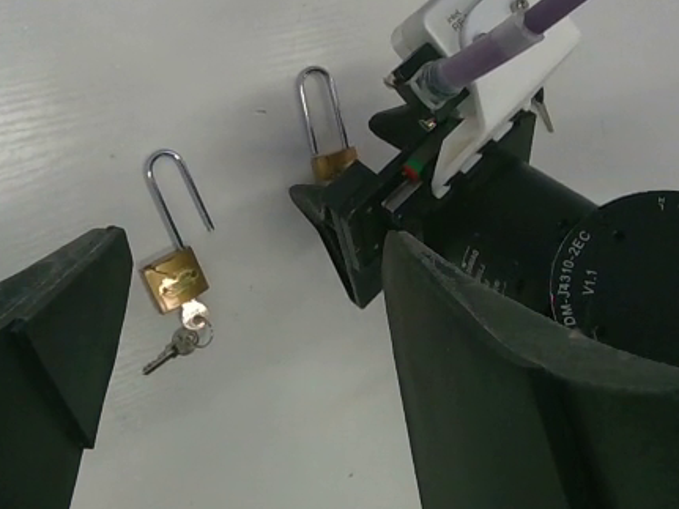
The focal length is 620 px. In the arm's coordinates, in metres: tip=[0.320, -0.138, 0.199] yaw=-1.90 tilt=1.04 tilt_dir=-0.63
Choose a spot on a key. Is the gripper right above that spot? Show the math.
Key: pixel (183, 342)
Going straight down, the gripper lands at: (104, 226)
Gap right in the picture ≈ 0.045 m
Gap up in the picture ≈ -0.063 m
Picture right, in the arm's axes = (cos(yaw), sin(yaw)) = (cos(-1.90), sin(-1.90)) = (-0.323, -0.946)
Picture up, in the arm's axes = (-sin(yaw), cos(yaw)) = (0.946, -0.323)
Move = gap right * picture right + gap up * picture up = 0.045 * (-0.323, -0.946) + (-0.063) * (0.946, -0.323) = (-0.074, -0.022) m
Target = tip + move = (0.320, -0.138) + (-0.074, -0.022) = (0.246, -0.160) m
Distance to move = sqrt((-0.074)^2 + (-0.022)^2) = 0.077 m
Lined up (within 0.02 m)? 0.077 >= 0.02, so no
